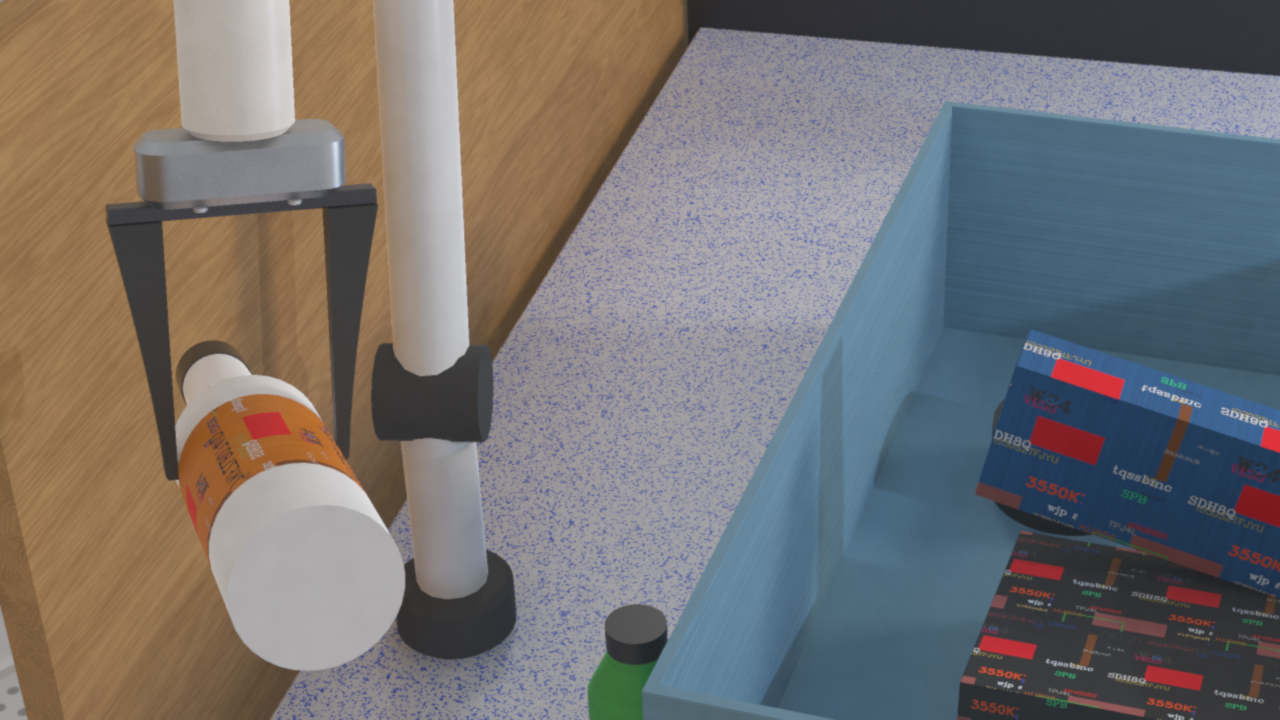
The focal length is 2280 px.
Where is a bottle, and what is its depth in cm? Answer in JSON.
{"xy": [281, 516], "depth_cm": 74.8}
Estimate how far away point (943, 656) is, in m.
1.260
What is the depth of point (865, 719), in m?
1.219
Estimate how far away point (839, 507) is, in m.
1.307
